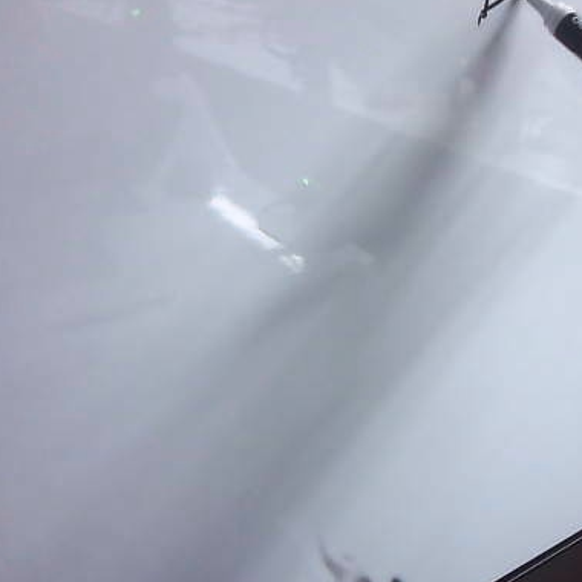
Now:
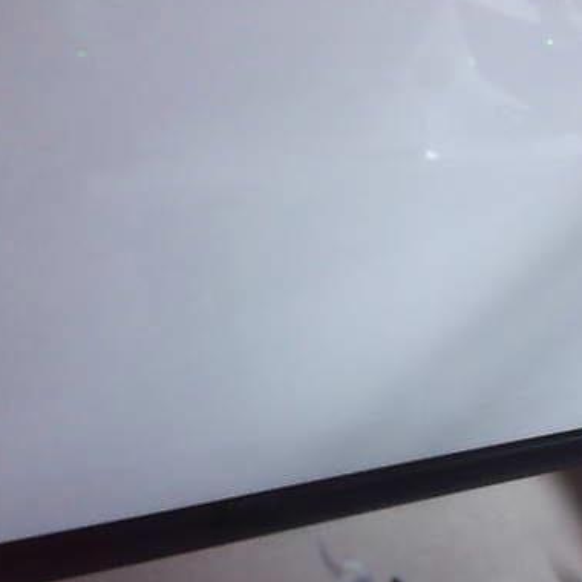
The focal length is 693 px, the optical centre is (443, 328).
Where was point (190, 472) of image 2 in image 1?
out of view
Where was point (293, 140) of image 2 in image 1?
out of view
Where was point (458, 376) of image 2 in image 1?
out of view
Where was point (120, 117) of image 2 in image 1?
out of view
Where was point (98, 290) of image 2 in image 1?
out of view
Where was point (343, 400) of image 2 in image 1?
out of view
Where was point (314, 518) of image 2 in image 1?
out of view
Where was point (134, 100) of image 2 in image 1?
out of view
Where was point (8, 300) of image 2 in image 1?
out of view
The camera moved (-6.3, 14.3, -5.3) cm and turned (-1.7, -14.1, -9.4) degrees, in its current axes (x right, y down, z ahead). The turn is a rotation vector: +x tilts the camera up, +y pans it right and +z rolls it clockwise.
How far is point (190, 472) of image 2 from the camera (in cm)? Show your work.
In image 1: out of view, so can't triangulate
Depth ≈ 47.3 cm
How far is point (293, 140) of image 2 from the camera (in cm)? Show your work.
In image 1: out of view, so can't triangulate
Depth ≈ 37.9 cm
